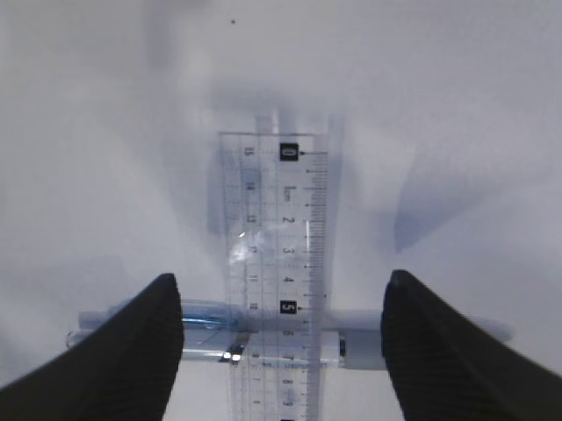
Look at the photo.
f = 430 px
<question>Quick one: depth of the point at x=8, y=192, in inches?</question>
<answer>Approx. 5.7 inches.</answer>
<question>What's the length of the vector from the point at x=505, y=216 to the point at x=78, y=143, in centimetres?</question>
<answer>Approx. 13.6 centimetres.</answer>
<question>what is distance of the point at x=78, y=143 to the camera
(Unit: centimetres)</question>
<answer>Approx. 13.8 centimetres.</answer>
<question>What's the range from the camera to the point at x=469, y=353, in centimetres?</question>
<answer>Approx. 7.7 centimetres.</answer>
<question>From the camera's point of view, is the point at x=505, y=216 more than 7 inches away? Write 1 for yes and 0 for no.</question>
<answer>0</answer>
